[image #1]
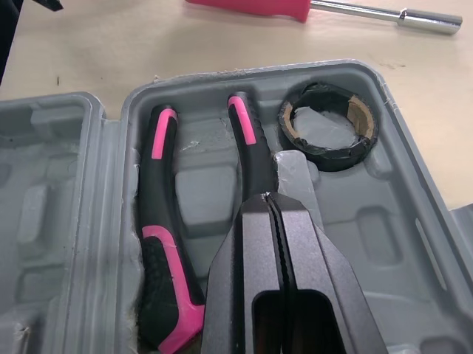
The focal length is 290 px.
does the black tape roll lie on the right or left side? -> right
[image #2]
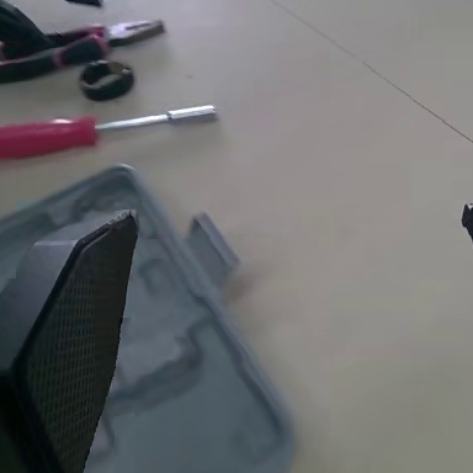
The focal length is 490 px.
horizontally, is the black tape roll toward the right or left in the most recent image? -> left
